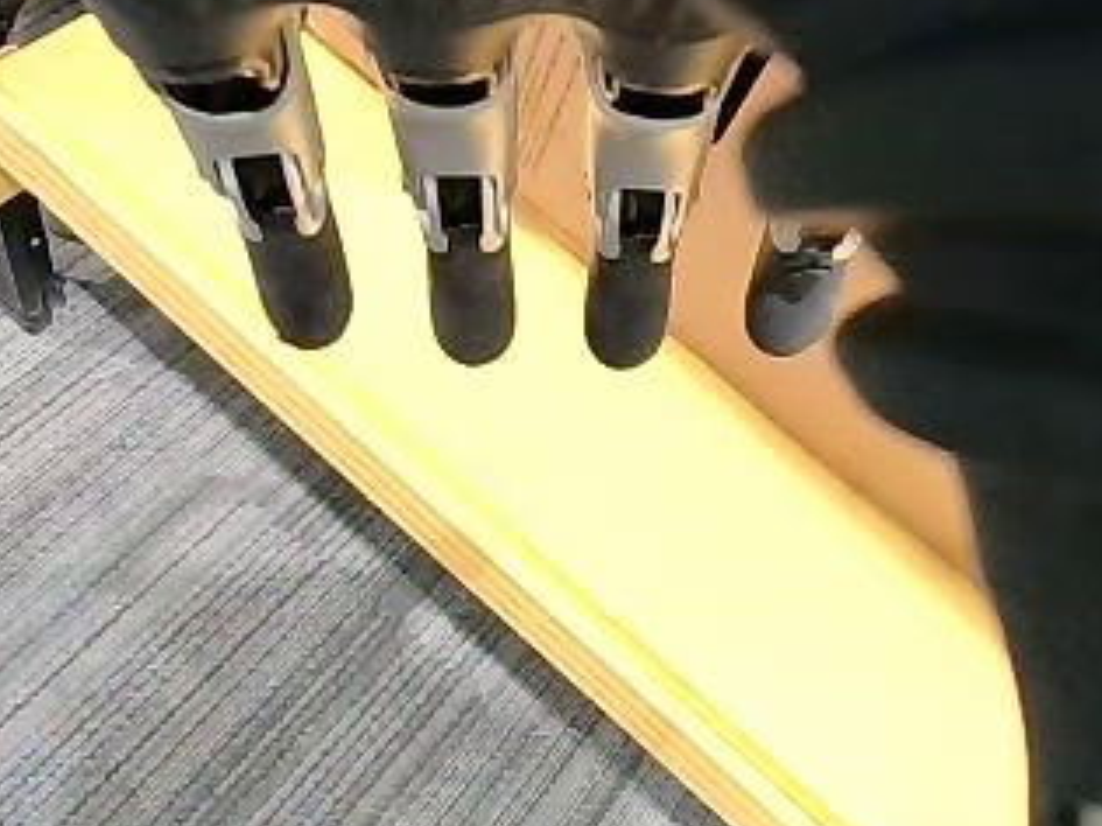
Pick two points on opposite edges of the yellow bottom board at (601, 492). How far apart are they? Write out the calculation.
True size ≈ 15.6 cm
Opposite edges: (499, 612), (708, 367)
Size in the image = √((708 - 499)² + (612 - 367)²) = 322 px
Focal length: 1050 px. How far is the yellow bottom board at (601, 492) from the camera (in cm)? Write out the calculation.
Distance = focal length · true size / size in the image = 1050 · 15.6 / 322 = 50.9 cm
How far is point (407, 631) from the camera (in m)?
0.64
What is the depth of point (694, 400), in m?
0.51
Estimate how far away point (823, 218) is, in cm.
6.3
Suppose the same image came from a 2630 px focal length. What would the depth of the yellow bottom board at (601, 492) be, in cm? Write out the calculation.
Distance = focal length · true size / size in the image = 2630 · 15.6 / 322 = 127.4 cm
